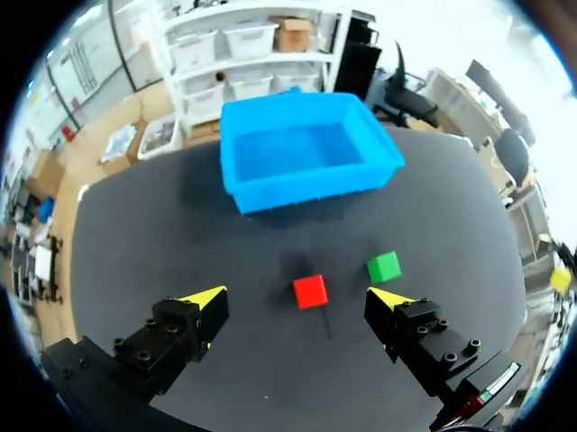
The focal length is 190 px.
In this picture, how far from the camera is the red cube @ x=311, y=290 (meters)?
approx. 0.188m

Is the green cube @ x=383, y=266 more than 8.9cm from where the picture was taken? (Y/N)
Y

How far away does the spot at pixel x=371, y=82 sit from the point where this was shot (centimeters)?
approx. 130.7cm

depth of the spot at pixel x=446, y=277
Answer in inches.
approx. 9.2in

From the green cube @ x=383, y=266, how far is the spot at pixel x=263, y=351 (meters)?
approx. 0.173m

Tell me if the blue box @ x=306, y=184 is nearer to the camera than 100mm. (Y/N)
N

